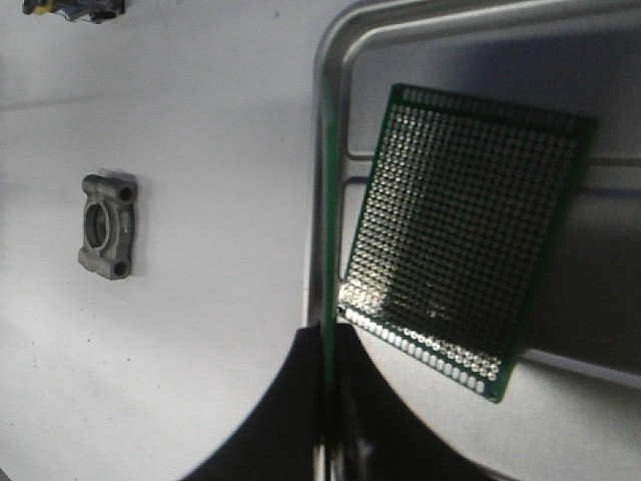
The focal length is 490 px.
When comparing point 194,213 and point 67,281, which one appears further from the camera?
point 67,281

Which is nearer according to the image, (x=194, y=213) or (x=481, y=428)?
(x=481, y=428)

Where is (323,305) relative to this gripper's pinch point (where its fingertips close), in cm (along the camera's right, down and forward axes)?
(-0.1, -0.5, 5.8)

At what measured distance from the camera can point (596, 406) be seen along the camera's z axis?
0.12 metres

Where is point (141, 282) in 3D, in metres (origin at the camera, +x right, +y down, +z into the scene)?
(-0.094, 0.028, 0.265)

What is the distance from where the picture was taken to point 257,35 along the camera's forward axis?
0.20 m

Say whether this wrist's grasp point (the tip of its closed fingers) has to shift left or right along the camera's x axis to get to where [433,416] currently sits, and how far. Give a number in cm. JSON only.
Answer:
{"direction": "right", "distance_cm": 3.3}

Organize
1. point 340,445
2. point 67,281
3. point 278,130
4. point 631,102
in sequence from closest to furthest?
point 340,445 → point 631,102 → point 278,130 → point 67,281

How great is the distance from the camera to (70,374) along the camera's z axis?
328 mm

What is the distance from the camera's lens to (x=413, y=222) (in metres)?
0.15

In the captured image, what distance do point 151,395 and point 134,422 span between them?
27mm

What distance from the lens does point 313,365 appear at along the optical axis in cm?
9.3

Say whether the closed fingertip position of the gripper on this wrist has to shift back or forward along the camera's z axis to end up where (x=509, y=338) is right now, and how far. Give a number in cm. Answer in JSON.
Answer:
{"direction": "forward", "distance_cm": 2.0}

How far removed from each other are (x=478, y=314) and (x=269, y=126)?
0.11 m

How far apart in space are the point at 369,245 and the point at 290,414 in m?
0.09

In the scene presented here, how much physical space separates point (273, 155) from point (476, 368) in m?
0.11

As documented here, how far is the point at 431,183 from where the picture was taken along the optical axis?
0.15m

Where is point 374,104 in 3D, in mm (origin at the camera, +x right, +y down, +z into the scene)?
(19, -41, 163)

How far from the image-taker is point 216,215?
22.1 cm

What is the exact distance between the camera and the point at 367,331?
0.17 m

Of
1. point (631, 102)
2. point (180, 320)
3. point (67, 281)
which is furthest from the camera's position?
point (67, 281)

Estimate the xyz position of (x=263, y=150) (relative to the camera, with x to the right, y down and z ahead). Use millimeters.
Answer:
(-22, -32, 200)

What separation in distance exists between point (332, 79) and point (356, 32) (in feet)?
0.06

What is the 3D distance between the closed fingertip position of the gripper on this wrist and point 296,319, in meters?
0.08

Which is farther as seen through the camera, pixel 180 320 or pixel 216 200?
pixel 180 320

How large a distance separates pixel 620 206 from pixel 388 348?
80 millimetres

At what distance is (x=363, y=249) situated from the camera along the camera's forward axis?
167 mm
